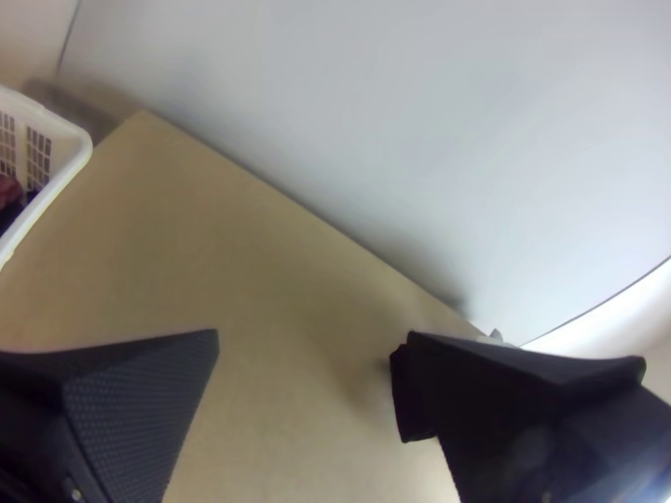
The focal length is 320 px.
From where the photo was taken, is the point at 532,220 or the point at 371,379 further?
the point at 532,220

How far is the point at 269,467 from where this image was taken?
0.332m

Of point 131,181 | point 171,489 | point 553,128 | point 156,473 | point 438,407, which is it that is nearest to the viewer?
point 156,473

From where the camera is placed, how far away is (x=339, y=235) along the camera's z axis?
67.6cm

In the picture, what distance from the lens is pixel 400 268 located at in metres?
0.921

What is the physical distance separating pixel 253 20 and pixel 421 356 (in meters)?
0.625

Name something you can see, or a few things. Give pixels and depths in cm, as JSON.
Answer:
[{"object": "white laundry basket", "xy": [81, 161], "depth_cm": 35.0}]

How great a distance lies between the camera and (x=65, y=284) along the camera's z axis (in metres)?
0.279

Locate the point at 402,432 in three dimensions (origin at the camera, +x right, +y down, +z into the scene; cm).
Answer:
(12.1, 31.2, 48.5)

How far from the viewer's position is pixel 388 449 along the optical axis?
0.463m

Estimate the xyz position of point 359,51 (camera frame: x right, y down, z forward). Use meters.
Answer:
(0.050, -0.368, 0.509)

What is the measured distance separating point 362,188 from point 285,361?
17.65 inches

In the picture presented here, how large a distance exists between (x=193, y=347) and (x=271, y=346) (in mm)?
370

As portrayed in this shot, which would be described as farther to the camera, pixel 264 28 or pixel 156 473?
pixel 264 28

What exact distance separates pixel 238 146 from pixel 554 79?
708 mm

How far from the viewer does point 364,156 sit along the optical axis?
0.677m

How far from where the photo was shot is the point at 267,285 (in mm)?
486

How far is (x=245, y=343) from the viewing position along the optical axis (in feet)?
1.346
